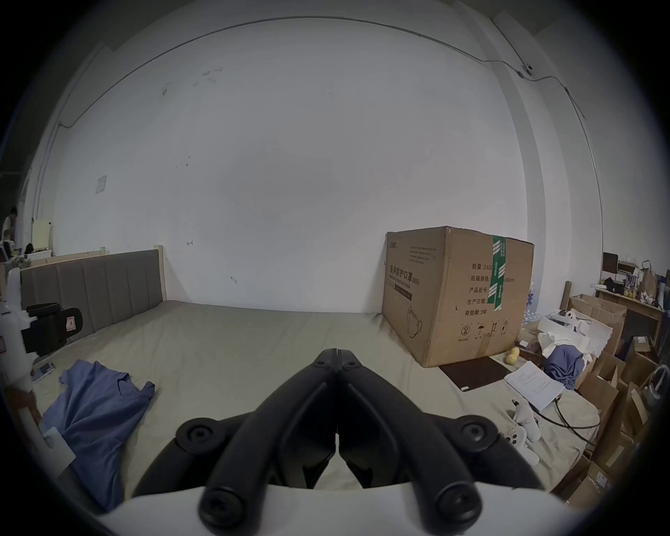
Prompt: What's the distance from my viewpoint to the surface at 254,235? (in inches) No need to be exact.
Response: Around 43 inches

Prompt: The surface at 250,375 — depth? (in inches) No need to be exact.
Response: Around 21 inches

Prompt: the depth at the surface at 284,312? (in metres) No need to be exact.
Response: Around 1.11 metres

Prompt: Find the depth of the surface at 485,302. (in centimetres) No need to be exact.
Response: Around 59 centimetres

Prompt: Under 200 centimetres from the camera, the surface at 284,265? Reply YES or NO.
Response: YES

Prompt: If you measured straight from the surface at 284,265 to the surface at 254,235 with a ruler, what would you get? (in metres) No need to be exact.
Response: Around 0.26 metres

